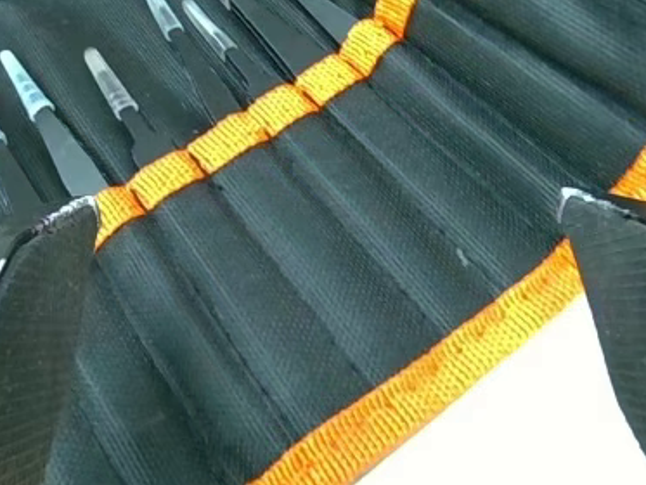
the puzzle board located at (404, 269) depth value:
No puzzle board in this image
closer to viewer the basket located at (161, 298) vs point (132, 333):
Not in frame
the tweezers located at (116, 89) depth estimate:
16.2 centimeters
